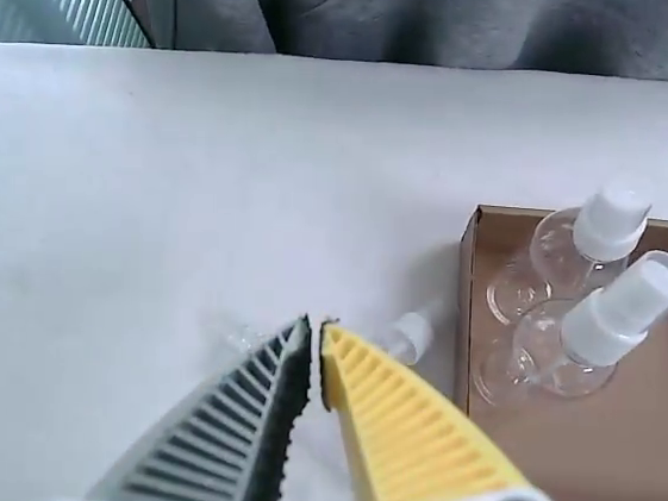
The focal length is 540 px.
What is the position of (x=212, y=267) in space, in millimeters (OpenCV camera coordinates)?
(-74, 10, 330)

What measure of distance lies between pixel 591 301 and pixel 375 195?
18.1cm

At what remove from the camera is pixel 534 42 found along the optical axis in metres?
0.338

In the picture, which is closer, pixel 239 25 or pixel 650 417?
pixel 650 417

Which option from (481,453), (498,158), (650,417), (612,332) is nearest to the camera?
(481,453)

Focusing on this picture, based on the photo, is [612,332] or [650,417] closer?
[612,332]

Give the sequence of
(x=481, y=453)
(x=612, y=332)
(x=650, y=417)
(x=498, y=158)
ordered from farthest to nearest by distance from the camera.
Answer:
1. (x=498, y=158)
2. (x=650, y=417)
3. (x=612, y=332)
4. (x=481, y=453)

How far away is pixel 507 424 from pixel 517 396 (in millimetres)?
16

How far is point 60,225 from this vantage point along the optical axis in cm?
34.2

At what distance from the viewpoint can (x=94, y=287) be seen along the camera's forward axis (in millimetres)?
327

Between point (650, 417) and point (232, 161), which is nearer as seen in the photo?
point (650, 417)

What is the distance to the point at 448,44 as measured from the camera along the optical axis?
0.341 meters

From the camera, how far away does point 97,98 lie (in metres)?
0.376

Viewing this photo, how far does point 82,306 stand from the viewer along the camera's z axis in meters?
0.323

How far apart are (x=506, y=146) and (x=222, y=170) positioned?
19.0cm

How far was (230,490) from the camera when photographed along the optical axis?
0.273ft

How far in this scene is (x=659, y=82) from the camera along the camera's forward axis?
1.222 feet

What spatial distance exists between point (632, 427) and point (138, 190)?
323mm

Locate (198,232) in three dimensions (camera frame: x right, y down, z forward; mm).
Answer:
(-85, -11, 338)

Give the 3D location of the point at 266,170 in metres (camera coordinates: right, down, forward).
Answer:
(-0.044, -0.052, 0.353)

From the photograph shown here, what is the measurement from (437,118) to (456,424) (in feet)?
0.980

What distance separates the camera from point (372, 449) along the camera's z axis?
0.094 meters

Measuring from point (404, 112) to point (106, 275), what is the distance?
8.61 inches
